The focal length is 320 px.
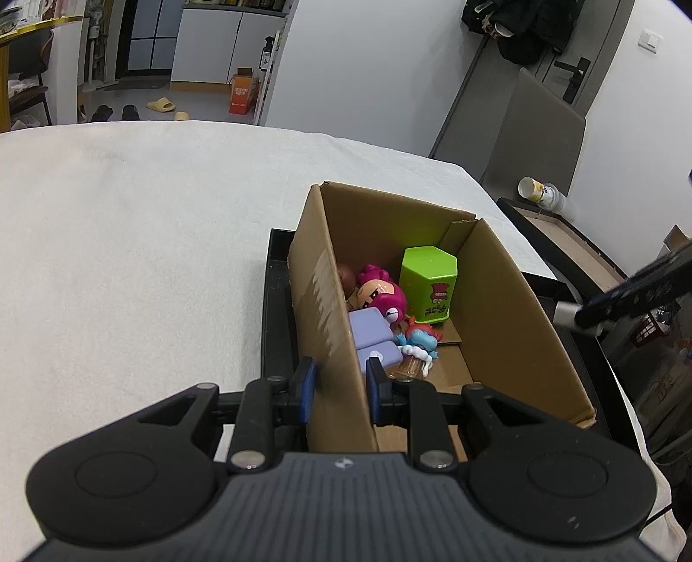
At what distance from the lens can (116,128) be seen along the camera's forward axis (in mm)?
435

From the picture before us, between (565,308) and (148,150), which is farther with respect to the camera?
(148,150)

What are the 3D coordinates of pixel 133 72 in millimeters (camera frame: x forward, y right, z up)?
(2073, -2012, 2087)

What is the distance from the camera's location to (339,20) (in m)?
1.06

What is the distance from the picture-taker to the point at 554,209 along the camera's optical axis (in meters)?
0.81

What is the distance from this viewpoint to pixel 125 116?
1402 mm

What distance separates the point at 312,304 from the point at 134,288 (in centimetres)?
16.7

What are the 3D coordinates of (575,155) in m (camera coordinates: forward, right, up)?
(0.808, 0.782, 0.451)

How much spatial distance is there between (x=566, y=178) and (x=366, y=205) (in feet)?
3.30

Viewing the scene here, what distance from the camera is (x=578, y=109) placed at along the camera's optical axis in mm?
784

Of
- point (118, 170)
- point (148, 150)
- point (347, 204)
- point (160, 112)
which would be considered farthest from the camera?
point (160, 112)

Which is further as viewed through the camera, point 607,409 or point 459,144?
point 459,144

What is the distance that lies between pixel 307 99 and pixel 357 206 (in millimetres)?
1389

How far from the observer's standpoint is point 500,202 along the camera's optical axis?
0.66 meters

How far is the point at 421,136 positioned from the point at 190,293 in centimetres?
167.4

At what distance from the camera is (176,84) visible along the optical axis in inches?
77.28

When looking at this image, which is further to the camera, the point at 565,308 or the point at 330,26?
the point at 330,26

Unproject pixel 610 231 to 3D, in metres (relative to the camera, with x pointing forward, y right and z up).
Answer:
(0.745, 0.843, 0.185)

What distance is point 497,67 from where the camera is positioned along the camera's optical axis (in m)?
1.13

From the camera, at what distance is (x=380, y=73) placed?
50.52 inches

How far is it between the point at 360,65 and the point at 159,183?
51.64 inches

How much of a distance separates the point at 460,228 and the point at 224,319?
21.5 cm

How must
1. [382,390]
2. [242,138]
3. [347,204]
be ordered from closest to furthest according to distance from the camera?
[382,390]
[347,204]
[242,138]
